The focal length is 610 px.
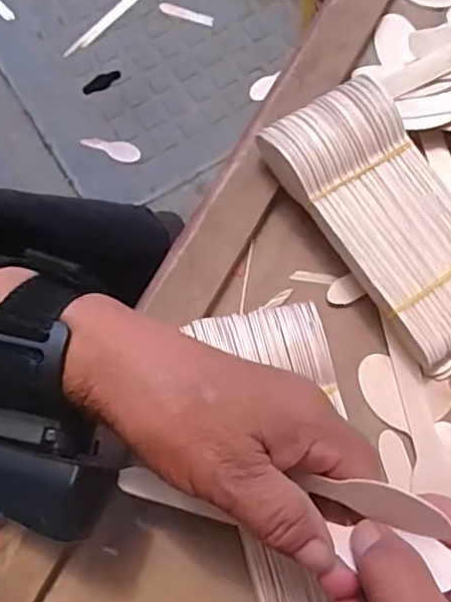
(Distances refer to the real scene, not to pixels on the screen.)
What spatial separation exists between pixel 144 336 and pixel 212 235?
14.0 centimetres

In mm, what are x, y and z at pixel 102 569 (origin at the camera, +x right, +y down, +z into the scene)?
(-63, 139, 312)

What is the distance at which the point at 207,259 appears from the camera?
0.349 metres

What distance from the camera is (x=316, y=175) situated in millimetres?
334

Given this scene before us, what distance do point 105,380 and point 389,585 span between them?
0.121 metres

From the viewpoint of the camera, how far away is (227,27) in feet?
3.044

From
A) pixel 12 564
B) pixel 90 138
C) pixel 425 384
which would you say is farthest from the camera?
pixel 90 138

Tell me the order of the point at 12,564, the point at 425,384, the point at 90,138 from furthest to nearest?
the point at 90,138 → the point at 425,384 → the point at 12,564

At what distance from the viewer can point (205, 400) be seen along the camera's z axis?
0.207 m

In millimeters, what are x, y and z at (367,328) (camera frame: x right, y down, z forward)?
(82, 16, 344)

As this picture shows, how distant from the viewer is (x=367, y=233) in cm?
33.4

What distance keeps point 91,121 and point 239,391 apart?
2.458 feet

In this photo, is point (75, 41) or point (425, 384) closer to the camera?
point (425, 384)

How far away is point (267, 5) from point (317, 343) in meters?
0.756

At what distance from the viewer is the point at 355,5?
391mm

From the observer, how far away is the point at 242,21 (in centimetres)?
92.5

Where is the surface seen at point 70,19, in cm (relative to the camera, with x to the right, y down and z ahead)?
(-22.2, -40.5, 94.3)

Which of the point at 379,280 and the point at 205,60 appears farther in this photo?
the point at 205,60

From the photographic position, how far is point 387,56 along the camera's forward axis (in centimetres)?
38.4

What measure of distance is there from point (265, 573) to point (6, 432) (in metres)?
0.144

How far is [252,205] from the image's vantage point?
0.357 meters

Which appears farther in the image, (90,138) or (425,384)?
(90,138)
